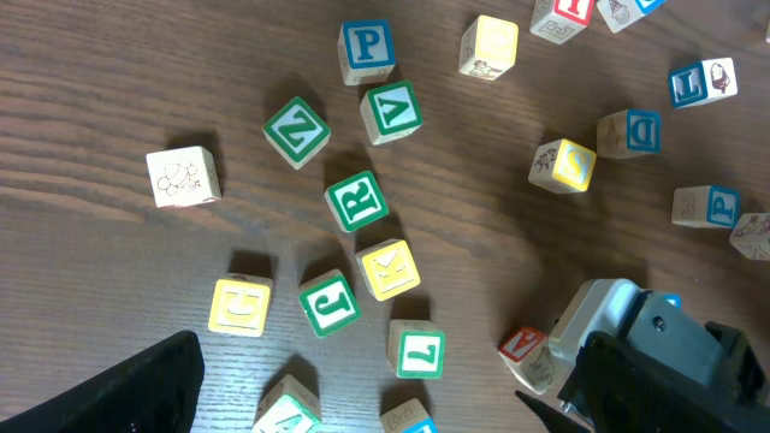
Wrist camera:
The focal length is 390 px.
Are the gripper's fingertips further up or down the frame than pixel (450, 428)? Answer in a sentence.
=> In the frame, the gripper's fingertips appear further up.
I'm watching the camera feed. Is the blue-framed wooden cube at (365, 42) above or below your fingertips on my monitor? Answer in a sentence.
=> The blue-framed wooden cube at (365, 42) appears above the fingertips in the image.
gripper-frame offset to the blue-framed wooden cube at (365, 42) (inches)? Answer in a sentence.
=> Using the gripper's own axes, the move from the fingertips to the blue-framed wooden cube at (365, 42) is 0.5 in left, 2.5 in up and 7.7 in forward.
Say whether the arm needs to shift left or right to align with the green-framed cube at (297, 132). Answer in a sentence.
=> The lateral correction needed for the green-framed cube at (297, 132) is to the left.
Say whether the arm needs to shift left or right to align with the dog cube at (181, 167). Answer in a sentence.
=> With the gripper as reference, the dog cube at (181, 167) sits to the left.
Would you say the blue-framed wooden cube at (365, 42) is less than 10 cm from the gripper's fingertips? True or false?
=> false
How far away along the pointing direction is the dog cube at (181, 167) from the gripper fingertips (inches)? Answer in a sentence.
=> The forward distance from the fingertips along the gripper's pointing direction to the dog cube at (181, 167) is 5.4 in.
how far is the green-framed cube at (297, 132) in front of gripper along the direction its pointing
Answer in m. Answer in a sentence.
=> To be level with the green-framed cube at (297, 132), the gripper must still advance 0.160 m.
